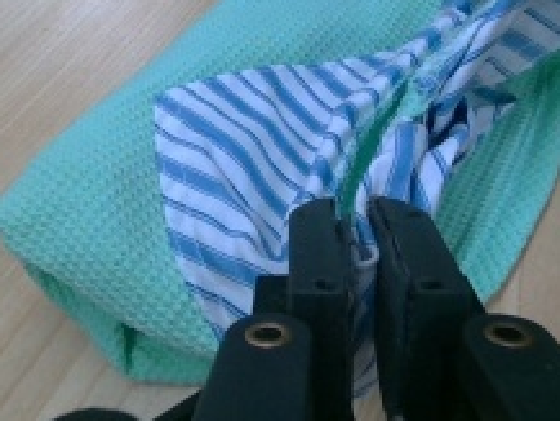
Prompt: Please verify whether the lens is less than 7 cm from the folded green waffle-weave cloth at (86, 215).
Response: Nope

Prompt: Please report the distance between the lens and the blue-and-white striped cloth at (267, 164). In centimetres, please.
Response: It's roughly 13.6 cm from the lens.

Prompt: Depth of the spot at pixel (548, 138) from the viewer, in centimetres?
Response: 16.5 cm, roughly.

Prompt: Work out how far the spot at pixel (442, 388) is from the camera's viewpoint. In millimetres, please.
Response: 76 mm.

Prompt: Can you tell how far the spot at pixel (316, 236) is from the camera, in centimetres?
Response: 8.7 cm or so.

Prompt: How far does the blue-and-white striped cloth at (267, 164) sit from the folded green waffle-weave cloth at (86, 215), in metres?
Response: 0.046 m

